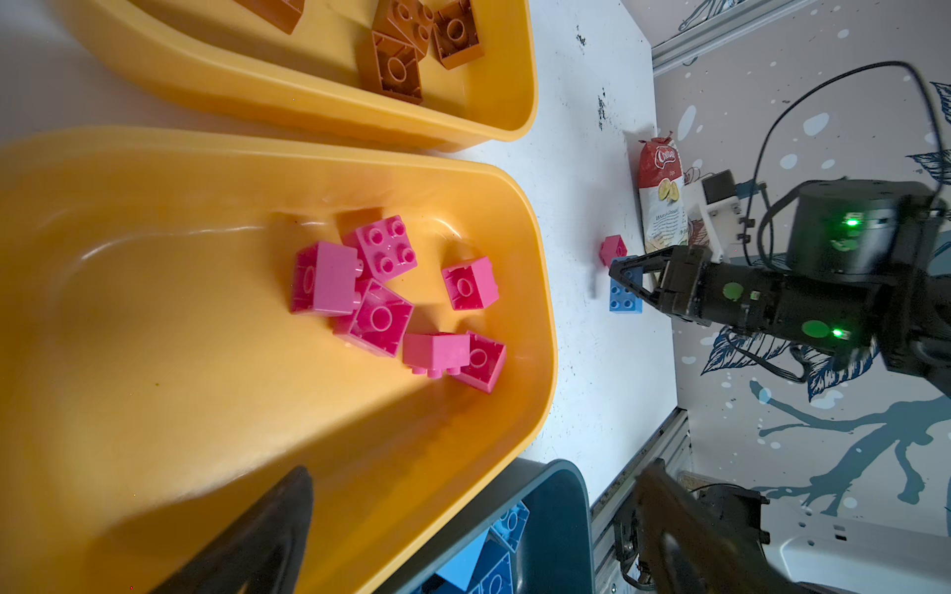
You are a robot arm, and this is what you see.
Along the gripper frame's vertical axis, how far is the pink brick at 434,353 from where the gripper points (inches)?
The up/down offset of the pink brick at 434,353 from the tool axis, in the gripper frame, is 1.3 inches down.
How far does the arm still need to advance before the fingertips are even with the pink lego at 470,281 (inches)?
To be level with the pink lego at 470,281, the gripper must still advance 6.0 inches.
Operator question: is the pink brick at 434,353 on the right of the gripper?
no
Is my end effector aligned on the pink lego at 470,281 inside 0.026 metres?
yes
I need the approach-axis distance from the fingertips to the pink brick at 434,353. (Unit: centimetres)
Along where the gripper points, the separation between its tips and the pink brick at 434,353 is 10.0 centimetres.
